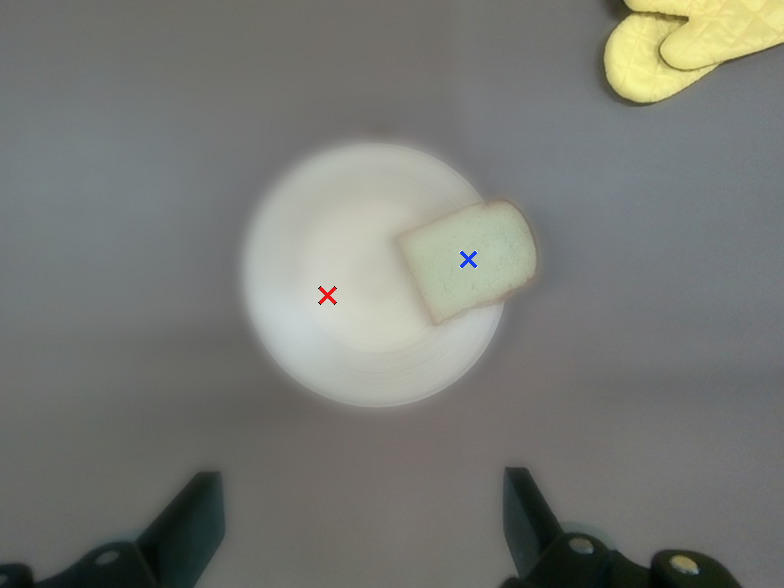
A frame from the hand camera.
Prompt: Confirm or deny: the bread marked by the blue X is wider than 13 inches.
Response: no

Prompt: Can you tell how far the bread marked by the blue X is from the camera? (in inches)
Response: approx. 20.7 inches

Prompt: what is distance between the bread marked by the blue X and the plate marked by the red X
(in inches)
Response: approx. 6.8 inches

